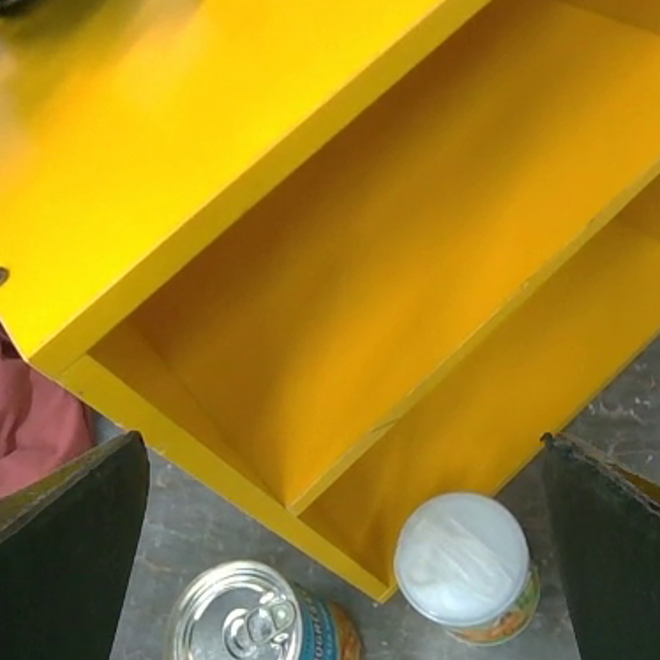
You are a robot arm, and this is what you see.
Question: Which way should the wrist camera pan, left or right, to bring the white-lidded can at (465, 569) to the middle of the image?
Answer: right

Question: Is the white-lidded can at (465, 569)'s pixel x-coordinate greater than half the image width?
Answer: yes

